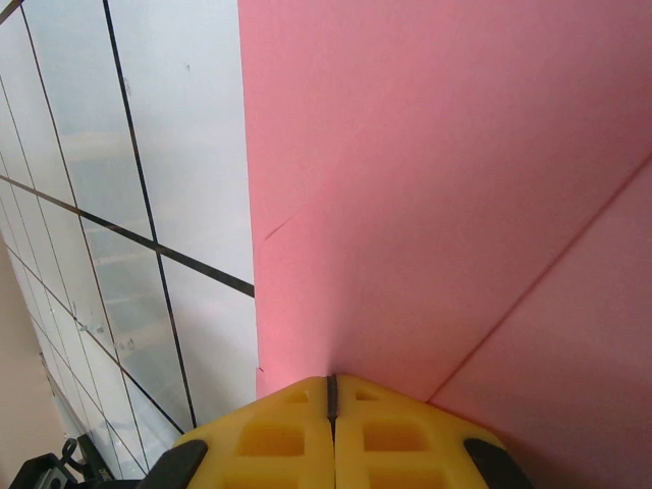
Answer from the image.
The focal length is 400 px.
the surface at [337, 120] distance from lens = 72 mm
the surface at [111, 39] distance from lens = 127 mm
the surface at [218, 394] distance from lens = 150 mm
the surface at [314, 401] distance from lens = 76 mm
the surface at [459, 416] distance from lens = 72 mm
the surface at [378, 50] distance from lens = 63 mm
